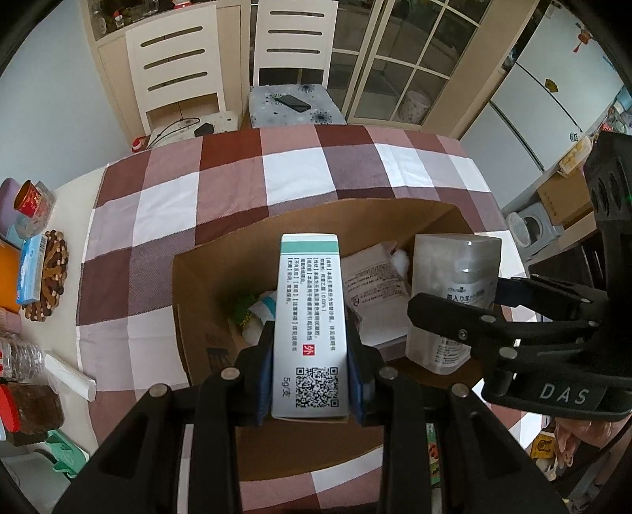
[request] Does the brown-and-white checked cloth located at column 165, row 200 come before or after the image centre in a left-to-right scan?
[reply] before
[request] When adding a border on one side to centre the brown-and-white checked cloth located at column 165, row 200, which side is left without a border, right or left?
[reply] right
